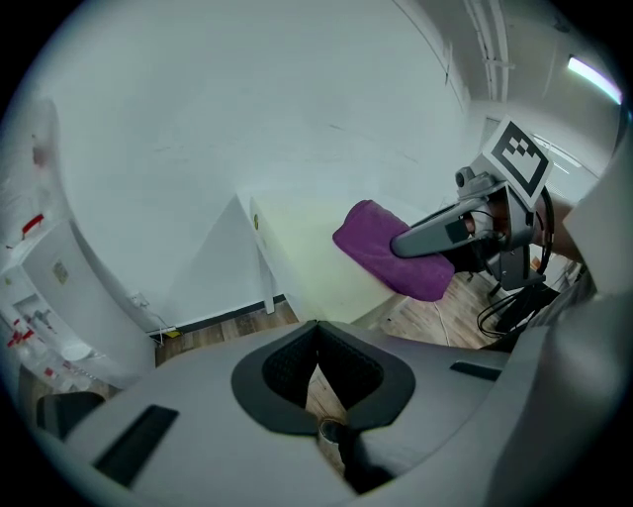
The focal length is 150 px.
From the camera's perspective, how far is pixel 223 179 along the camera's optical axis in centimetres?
47.0

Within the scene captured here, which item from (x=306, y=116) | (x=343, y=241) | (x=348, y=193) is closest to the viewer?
(x=343, y=241)

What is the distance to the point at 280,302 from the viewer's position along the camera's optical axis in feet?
3.468

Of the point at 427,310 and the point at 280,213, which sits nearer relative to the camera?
the point at 280,213

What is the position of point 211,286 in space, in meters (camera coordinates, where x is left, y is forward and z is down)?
(0.557, 0.680, 0.183)

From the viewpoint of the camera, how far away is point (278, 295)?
39.61 inches

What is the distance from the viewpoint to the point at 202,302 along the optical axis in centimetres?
69.5

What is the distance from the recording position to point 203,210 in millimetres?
486

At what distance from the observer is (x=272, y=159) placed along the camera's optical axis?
52.8 centimetres

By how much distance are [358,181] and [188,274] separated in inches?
41.01

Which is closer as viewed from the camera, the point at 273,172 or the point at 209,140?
the point at 209,140

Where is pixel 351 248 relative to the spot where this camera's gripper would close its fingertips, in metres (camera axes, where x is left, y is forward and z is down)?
(-0.035, 0.072, -0.058)

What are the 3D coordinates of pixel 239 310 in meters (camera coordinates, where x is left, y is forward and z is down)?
(0.508, 0.882, 0.385)

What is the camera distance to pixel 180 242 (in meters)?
0.487

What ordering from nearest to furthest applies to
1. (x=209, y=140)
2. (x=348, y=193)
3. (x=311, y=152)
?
1. (x=209, y=140)
2. (x=311, y=152)
3. (x=348, y=193)

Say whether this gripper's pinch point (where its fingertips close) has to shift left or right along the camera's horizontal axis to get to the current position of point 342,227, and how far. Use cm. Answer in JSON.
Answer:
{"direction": "right", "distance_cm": 2.5}

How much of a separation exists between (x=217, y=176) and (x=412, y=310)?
165.5cm

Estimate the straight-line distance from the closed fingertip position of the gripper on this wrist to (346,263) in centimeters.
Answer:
8.0

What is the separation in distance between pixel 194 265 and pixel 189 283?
4.57 inches

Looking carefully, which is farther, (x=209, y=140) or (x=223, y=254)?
(x=223, y=254)

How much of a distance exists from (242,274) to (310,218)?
0.677 meters

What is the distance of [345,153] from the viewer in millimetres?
683

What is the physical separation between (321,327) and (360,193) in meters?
0.898

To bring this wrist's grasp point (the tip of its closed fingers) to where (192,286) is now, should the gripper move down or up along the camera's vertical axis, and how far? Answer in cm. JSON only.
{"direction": "down", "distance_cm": 12.2}

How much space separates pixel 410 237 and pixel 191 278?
849mm

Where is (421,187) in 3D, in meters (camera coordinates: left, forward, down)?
(-1.123, 1.340, -0.690)

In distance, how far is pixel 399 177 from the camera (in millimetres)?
1034
